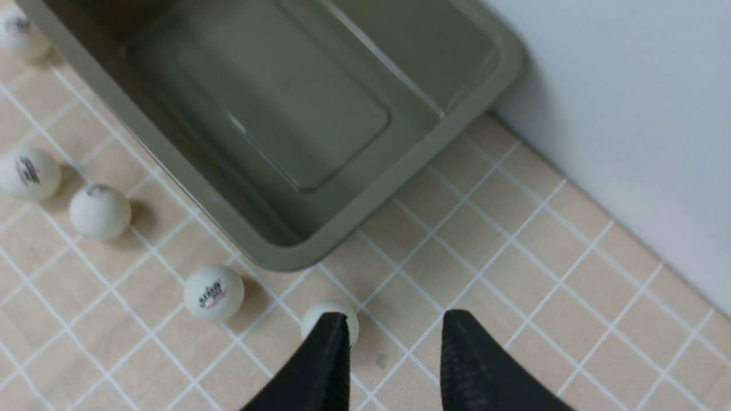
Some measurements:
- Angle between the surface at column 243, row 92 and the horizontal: 1°
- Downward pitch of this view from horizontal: 69°
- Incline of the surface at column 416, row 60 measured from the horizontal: 82°
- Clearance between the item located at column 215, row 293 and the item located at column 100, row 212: 7 cm
